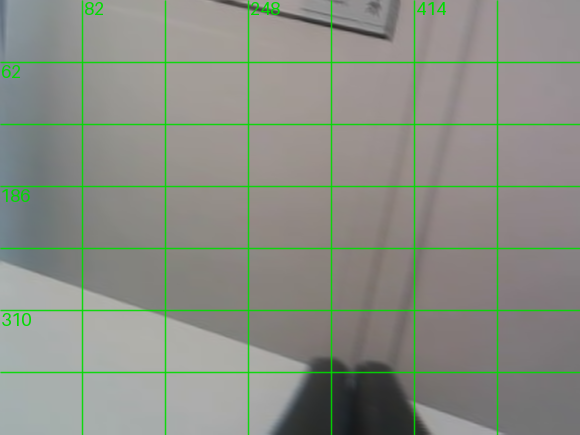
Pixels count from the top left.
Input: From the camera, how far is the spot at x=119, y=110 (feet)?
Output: 4.4 ft
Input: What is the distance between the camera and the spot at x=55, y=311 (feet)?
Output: 3.0 ft
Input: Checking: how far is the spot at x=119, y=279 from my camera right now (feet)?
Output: 4.7 ft
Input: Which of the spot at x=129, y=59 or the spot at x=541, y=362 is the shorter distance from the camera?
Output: The spot at x=541, y=362
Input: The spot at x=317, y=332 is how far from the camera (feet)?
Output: 4.2 ft
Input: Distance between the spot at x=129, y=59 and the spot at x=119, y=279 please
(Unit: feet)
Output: 1.4 ft
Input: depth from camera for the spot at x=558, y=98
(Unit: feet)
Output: 3.3 ft
